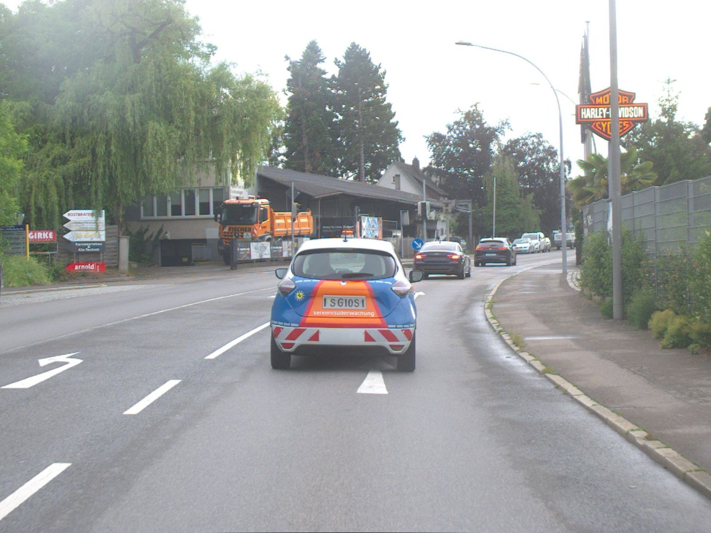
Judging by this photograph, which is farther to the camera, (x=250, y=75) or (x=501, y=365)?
(x=250, y=75)

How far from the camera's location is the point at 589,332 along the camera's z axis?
76.8 ft

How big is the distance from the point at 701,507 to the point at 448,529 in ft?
5.80

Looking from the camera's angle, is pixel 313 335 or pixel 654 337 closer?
pixel 313 335

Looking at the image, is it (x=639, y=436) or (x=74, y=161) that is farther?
(x=74, y=161)

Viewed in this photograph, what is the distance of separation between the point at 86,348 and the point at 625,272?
1056cm

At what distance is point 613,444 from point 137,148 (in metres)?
58.6

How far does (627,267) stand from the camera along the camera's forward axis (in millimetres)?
26406

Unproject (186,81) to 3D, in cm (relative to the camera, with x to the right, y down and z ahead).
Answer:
(-760, -828, 6855)

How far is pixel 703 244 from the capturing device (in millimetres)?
20665

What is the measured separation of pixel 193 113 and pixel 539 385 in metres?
53.9

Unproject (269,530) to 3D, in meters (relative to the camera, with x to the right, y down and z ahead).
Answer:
(-0.45, 1.37, 7.93)

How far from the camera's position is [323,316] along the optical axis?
1688cm

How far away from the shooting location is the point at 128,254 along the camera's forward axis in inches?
2708

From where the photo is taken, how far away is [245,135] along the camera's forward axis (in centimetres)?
7250

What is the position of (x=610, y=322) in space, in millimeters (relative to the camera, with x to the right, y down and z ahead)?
(4273, 930, 25579)

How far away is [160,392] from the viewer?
48.3ft

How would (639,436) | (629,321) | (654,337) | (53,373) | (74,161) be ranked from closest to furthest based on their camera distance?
(639,436)
(53,373)
(654,337)
(629,321)
(74,161)

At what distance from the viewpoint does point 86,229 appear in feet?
222

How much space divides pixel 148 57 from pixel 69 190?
754 centimetres

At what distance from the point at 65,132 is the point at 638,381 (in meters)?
56.3

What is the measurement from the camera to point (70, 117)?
2707 inches

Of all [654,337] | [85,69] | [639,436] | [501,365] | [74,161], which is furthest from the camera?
[85,69]
